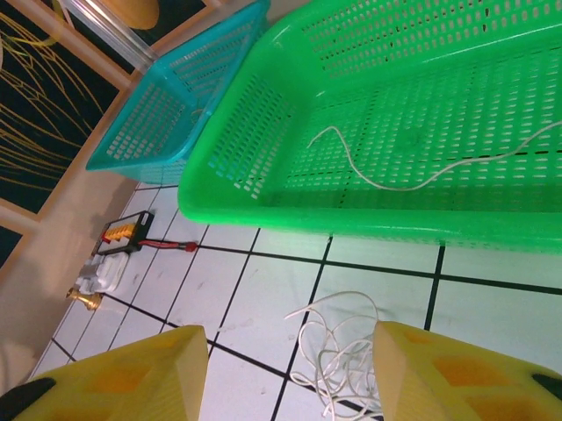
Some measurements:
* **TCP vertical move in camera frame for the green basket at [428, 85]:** Up.
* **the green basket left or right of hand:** Right.
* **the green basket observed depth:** 33.2 cm.
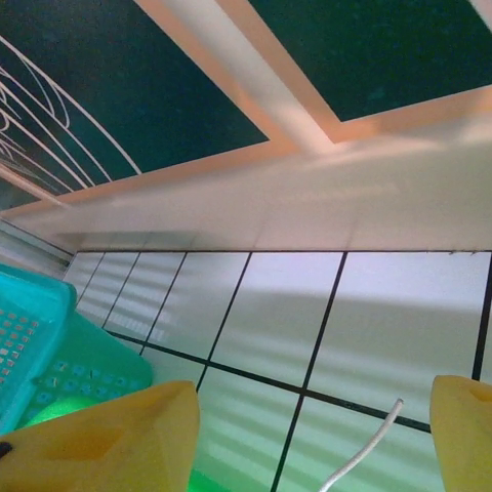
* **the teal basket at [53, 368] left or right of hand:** Left.
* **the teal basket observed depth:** 25.8 cm.
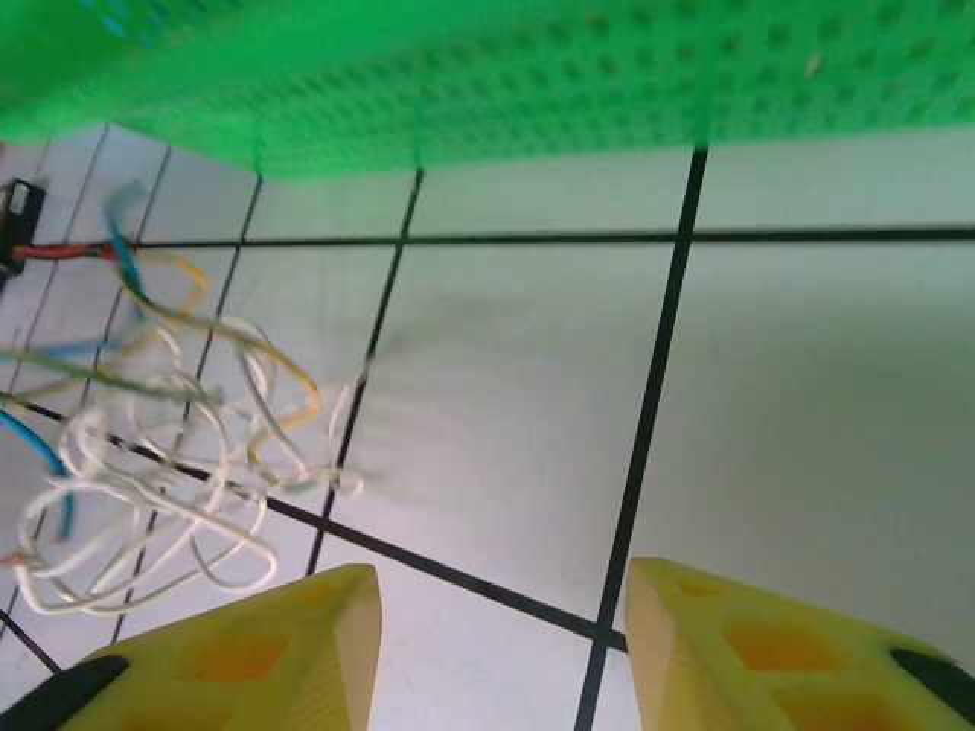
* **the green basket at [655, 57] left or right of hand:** Right.
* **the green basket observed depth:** 11.1 cm.
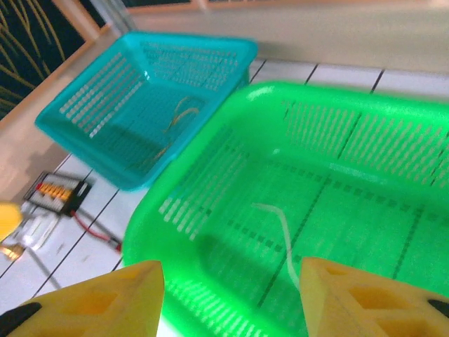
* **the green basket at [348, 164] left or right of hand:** Right.
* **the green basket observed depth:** 32.4 cm.
